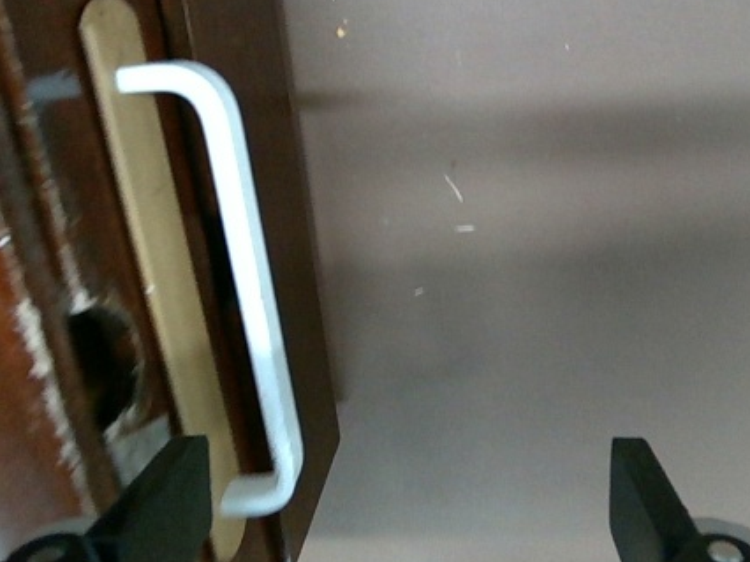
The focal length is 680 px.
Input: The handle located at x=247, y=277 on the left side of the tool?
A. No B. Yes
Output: B
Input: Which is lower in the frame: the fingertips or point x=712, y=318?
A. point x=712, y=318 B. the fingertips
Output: B
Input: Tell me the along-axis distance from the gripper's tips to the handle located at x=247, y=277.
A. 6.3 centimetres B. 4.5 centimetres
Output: A
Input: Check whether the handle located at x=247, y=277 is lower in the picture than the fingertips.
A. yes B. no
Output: B
